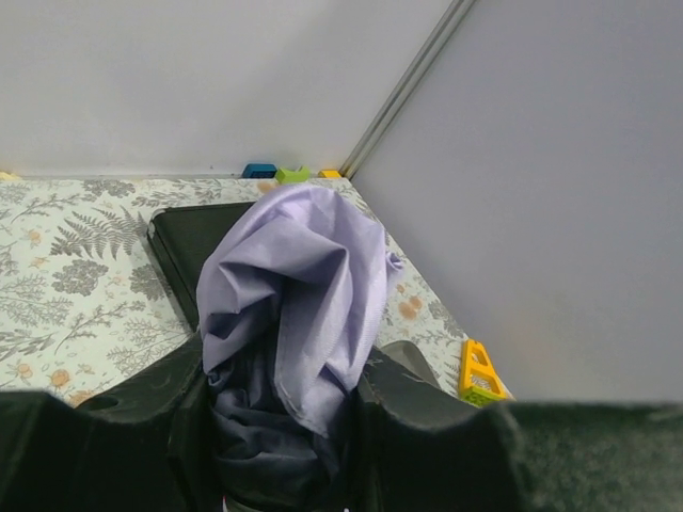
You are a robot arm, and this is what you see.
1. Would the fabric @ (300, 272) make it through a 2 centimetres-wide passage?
no
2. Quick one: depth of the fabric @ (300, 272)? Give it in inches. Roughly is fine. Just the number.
4
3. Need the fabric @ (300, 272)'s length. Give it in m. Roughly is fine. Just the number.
0.06
